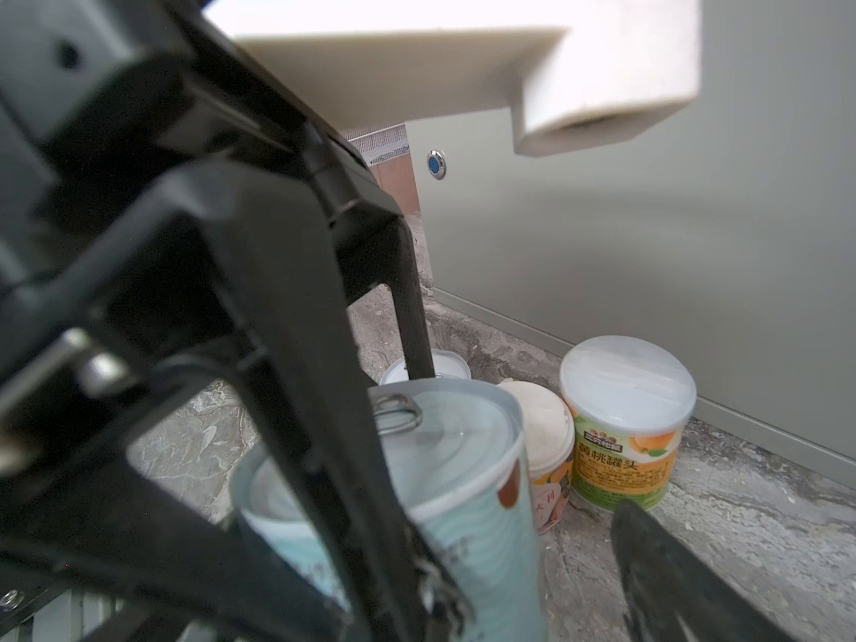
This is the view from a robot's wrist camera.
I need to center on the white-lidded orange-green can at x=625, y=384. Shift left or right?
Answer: Right for the white-lidded orange-green can at x=625, y=384.
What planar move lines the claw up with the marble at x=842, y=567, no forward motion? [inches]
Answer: Move 9.1 inches to the right and 4.8 inches down to align with the marble at x=842, y=567.
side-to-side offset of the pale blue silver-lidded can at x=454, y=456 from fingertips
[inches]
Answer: Roughly 0.2 inches to the right.
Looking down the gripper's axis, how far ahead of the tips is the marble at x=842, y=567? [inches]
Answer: 2.2 inches or so.
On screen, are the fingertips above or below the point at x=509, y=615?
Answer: The fingertips appear above the point at x=509, y=615 in the photo.
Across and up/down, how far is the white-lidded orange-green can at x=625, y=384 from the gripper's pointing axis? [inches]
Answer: In the gripper's own frame, pointing the fingers straight at the white-lidded orange-green can at x=625, y=384 calls for a shift of 4.6 inches to the right and 1.7 inches down.
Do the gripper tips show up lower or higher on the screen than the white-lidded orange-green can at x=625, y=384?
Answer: In the image, the gripper tips appear lower than the white-lidded orange-green can at x=625, y=384.
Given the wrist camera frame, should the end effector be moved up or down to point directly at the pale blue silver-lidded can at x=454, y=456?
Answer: Needs to go up.
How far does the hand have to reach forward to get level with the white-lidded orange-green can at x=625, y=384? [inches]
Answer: 4.4 inches ahead.
